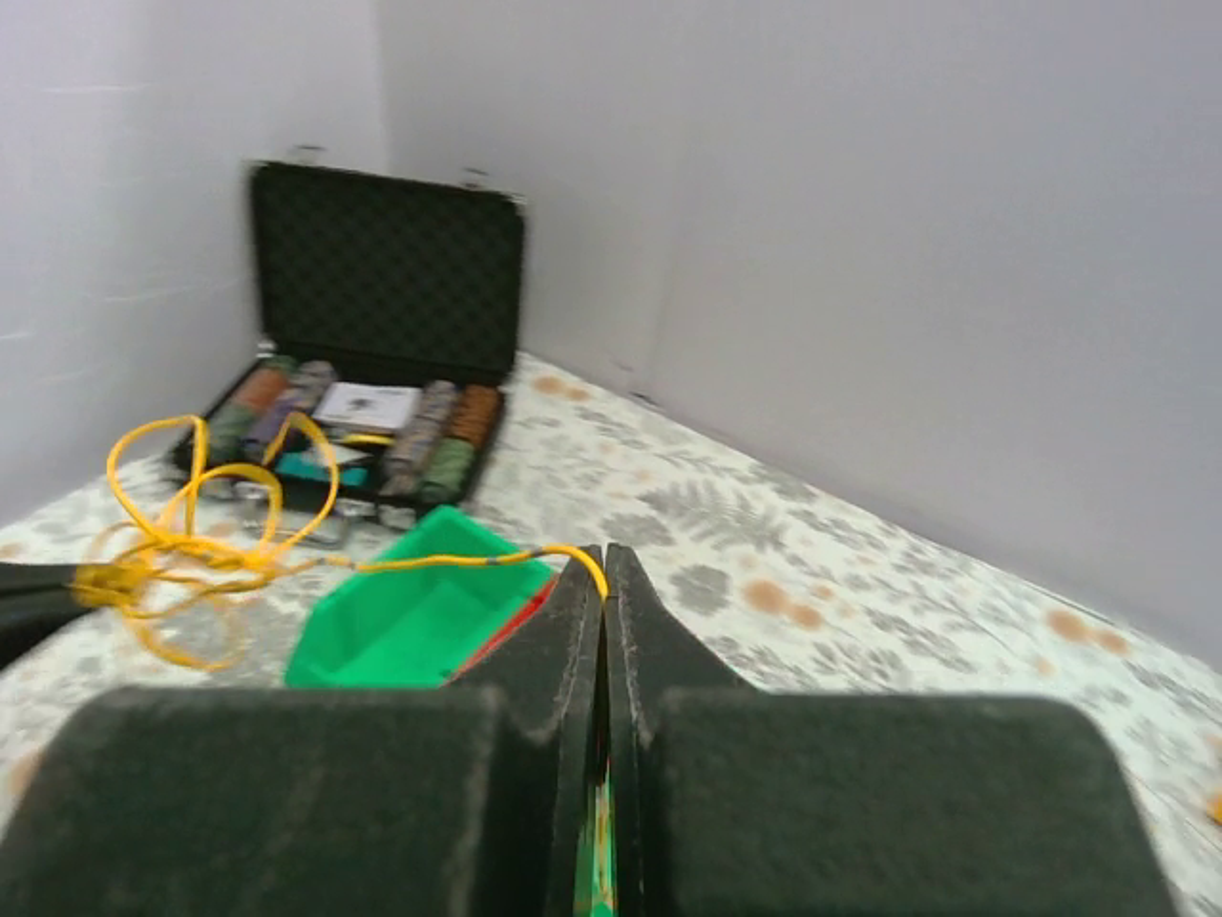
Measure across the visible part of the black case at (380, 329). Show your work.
Real size: about 29.4 cm
Opposite edges: (260, 308), (514, 353)
Apparent size = sqrt((514 - 260)^2 + (353 - 308)^2) = 258 px
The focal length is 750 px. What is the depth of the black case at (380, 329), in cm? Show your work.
Depth = focal length * real size / apparent size = 750 * 29.4 / 258 = 85.5 cm
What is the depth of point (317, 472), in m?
0.723
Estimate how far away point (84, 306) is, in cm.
70.3
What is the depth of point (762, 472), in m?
0.835
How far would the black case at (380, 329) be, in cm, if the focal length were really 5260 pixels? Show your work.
Depth = focal length * real size / apparent size = 5260 * 29.4 / 258 = 599.4 cm
